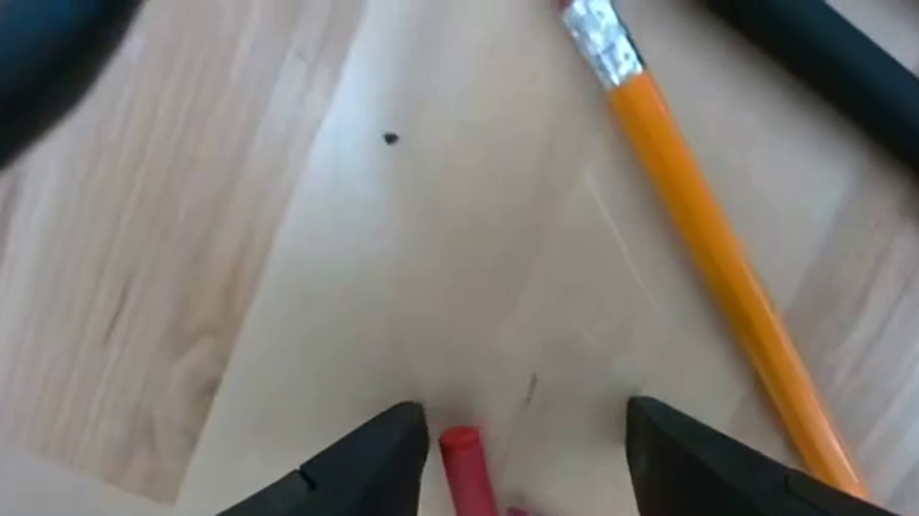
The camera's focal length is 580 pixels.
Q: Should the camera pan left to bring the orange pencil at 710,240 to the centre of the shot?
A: No.
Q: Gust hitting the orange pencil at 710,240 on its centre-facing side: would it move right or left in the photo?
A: Right.
